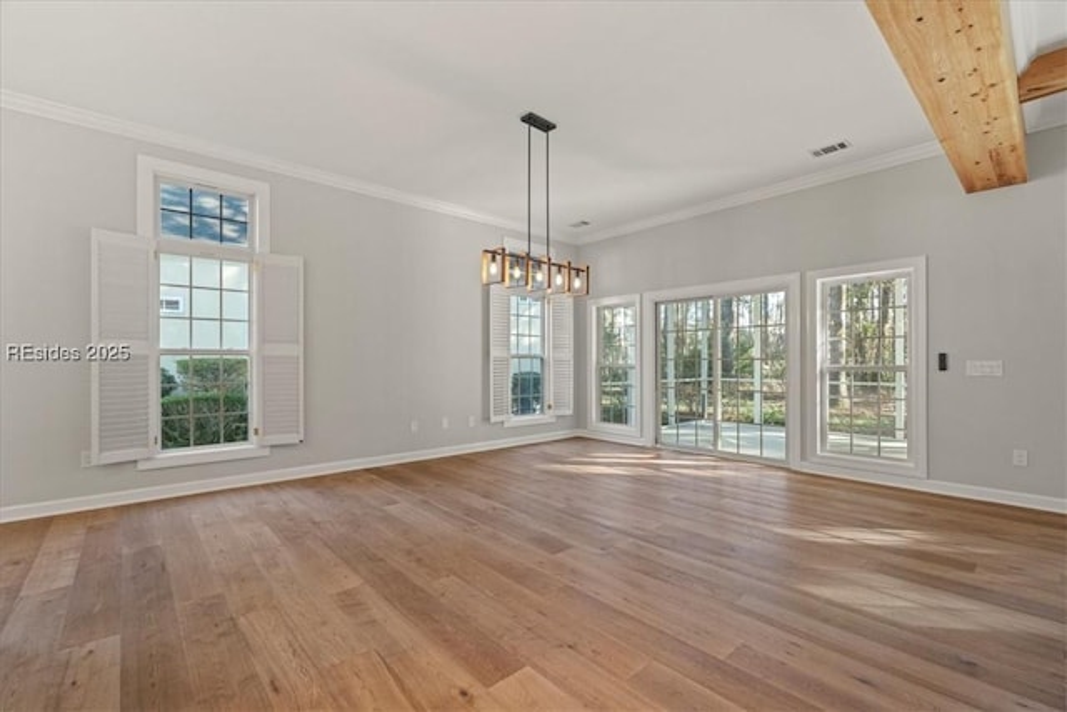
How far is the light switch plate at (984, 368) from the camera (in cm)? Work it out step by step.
Edges: (965, 368), (1003, 368)
True span ≈ 32.0 cm
Span in the image = 1003 − 965 = 38 px
Focal length ≈ 460 px
Distance = focal length × true span / span in the image = 460 × 32.0 / 38 = 387.4 cm
